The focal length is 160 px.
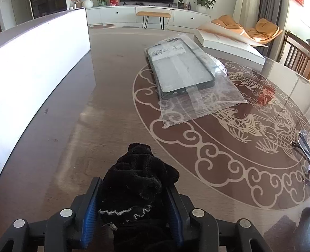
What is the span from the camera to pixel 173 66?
0.749ft

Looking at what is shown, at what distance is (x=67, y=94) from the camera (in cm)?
20.2

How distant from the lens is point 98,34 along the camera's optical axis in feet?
1.346

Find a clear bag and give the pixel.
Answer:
(183,75)

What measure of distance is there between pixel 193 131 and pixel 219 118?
0.048 meters

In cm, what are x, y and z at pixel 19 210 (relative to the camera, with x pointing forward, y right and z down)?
(9.0, -11.3, 7.2)

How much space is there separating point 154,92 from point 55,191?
0.166 m

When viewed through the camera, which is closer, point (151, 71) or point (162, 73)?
point (162, 73)

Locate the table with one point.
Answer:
(86,126)

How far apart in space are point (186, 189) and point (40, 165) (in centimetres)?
13.6

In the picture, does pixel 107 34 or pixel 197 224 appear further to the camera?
pixel 107 34

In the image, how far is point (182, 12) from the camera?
216.6cm

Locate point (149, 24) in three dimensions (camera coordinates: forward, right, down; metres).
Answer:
(2.297, -0.030, -1.656)

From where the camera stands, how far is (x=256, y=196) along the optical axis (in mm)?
127

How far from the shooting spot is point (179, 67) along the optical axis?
221mm

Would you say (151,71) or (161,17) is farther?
(161,17)

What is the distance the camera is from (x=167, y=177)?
0.099 metres

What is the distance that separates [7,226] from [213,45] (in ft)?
1.713

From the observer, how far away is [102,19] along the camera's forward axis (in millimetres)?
2270
